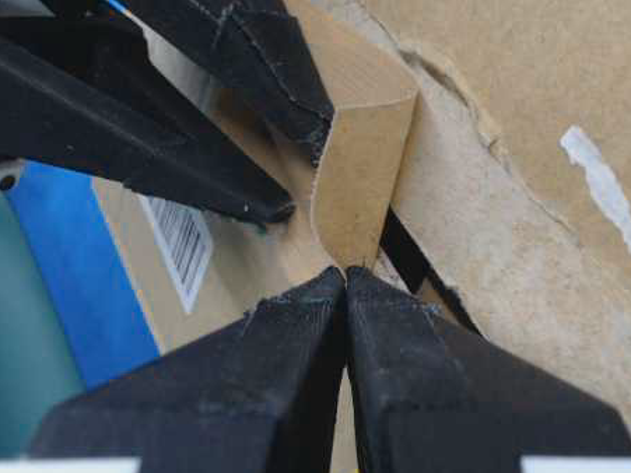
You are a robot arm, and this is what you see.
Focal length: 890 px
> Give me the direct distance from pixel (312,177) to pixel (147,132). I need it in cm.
3.5 centimeters.
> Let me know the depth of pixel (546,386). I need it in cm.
8.4 centimeters.
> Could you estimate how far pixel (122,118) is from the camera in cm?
15.7 centimeters.
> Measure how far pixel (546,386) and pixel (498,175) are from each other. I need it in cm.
6.6 centimeters.
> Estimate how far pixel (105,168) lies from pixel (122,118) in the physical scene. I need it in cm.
0.9 centimeters.
